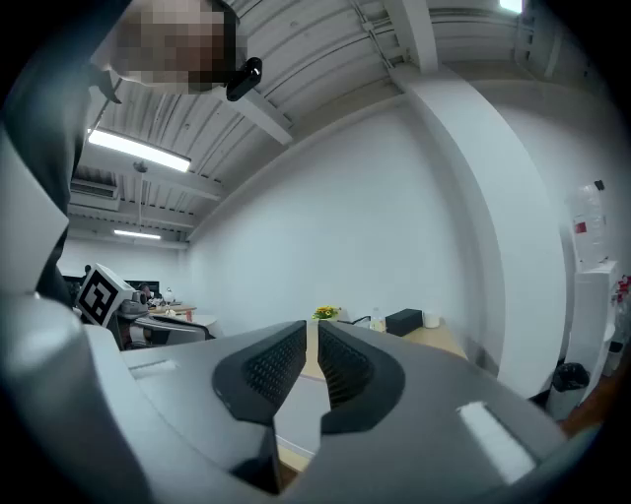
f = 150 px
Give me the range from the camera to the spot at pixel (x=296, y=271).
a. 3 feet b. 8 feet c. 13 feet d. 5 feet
d. 5 feet
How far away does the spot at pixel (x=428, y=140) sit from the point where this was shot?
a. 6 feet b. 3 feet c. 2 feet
b. 3 feet
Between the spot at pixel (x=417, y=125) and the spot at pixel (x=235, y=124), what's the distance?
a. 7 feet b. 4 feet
a. 7 feet
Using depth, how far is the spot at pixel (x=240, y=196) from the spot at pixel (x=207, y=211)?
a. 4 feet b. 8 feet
a. 4 feet
